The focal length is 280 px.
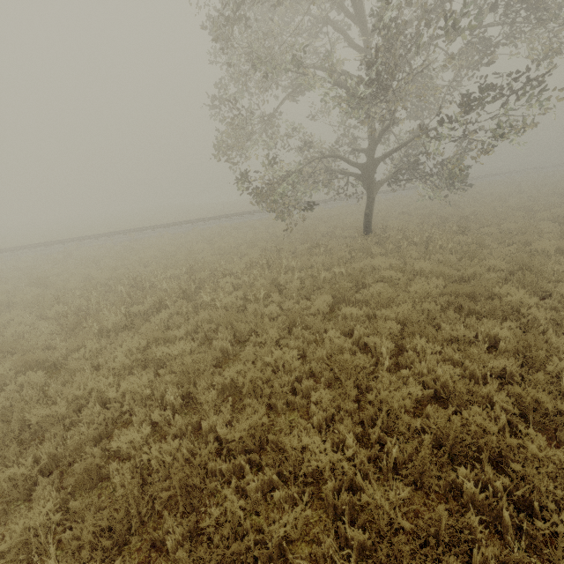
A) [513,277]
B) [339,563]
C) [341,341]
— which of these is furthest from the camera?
[513,277]

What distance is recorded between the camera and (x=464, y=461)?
358 cm

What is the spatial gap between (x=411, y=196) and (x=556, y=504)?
2677cm

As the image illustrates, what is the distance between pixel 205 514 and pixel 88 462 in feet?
5.65

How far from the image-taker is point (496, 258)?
9.41 meters

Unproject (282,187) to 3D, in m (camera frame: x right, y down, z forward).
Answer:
(0.02, -3.68, 10.97)

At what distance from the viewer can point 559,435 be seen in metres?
3.69

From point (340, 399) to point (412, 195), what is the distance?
29.9 meters

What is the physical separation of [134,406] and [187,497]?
213 centimetres

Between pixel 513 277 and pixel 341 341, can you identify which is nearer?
pixel 341 341

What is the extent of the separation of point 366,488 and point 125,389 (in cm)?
412

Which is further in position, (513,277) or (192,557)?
(513,277)

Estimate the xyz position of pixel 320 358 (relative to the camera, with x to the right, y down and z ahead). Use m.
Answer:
(0.78, 1.55, 5.72)

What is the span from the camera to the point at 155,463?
12.0ft

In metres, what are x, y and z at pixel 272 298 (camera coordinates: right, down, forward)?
(-0.27, 0.47, 8.16)

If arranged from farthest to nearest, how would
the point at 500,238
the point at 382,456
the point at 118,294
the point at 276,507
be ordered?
the point at 500,238 → the point at 118,294 → the point at 382,456 → the point at 276,507

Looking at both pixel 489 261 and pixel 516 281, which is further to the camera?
pixel 489 261

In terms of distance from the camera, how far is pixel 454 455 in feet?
12.4

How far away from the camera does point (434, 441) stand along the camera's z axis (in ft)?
12.7

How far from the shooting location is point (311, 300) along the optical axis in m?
8.51

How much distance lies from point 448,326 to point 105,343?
8.18m

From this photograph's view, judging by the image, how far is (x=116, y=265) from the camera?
44.6 feet

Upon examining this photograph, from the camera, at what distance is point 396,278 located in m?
8.66
